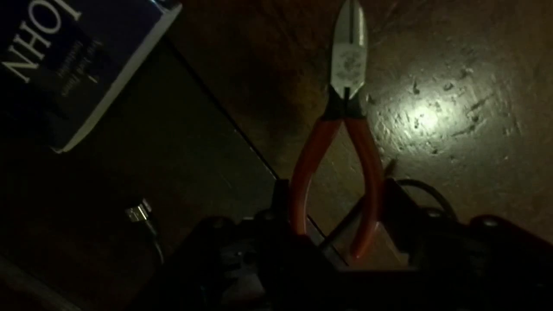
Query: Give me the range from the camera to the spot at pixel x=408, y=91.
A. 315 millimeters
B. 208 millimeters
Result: B.
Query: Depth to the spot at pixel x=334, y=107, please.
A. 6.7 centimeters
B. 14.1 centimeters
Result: B.
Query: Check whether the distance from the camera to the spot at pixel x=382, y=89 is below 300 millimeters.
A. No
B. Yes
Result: B.
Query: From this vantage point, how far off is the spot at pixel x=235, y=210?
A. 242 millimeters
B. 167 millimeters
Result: A.
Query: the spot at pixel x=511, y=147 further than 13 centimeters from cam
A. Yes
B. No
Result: A.
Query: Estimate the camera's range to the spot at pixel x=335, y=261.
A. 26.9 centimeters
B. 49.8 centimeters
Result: A.
